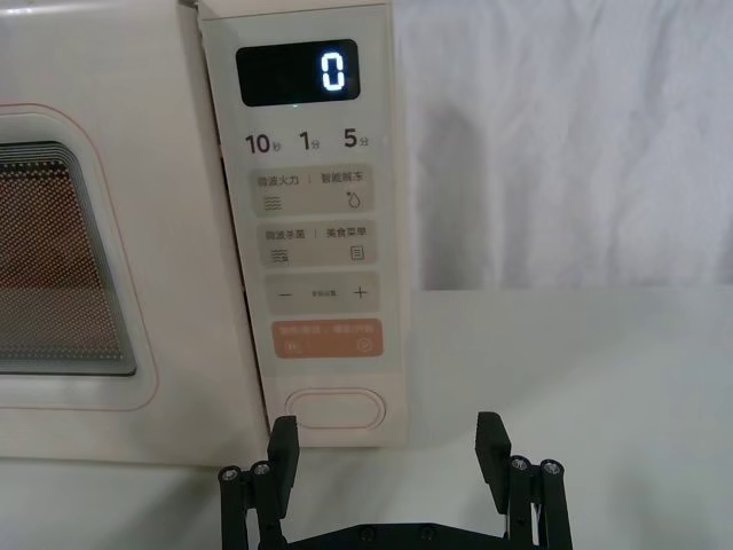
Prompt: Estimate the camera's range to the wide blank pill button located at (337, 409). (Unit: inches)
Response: 10.2in

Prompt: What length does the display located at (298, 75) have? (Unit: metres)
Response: 0.052m

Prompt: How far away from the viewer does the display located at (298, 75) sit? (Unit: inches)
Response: 7.6in

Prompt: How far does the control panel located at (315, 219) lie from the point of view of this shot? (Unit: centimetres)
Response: 21.7cm

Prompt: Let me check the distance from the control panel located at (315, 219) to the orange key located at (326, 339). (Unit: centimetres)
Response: 6.6cm

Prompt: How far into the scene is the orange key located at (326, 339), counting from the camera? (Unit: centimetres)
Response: 24.2cm

